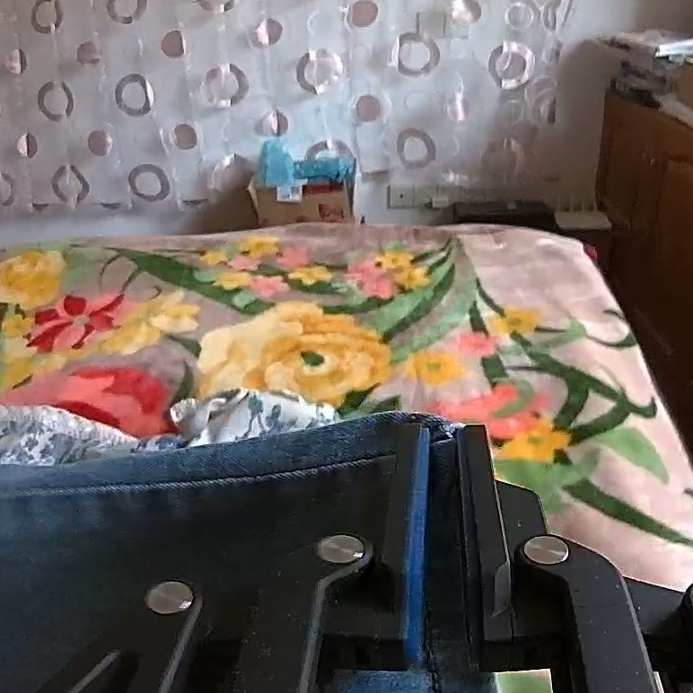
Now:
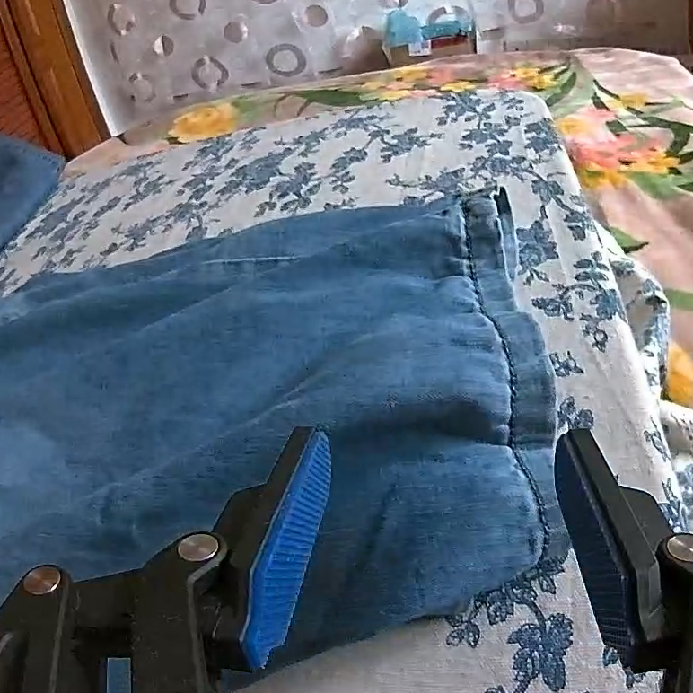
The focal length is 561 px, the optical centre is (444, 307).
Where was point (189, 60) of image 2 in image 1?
[51, 167]
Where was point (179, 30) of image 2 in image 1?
[44, 130]
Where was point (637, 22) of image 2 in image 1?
[539, 176]
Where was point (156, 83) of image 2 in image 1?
[16, 186]
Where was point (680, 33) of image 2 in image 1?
[586, 188]
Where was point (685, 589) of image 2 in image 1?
on the gripper
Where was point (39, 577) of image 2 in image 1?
on the gripper
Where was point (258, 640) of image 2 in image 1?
on the gripper
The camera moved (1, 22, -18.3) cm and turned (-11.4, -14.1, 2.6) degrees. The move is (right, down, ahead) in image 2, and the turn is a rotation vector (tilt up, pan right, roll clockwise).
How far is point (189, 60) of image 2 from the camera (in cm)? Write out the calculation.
Same point in image 1: (51, 167)
Lens distortion: too large to triangulate
Depth ≈ 187.6 cm
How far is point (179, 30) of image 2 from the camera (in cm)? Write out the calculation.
Same point in image 1: (44, 130)
Lens distortion: too large to triangulate
Depth ≈ 178.9 cm
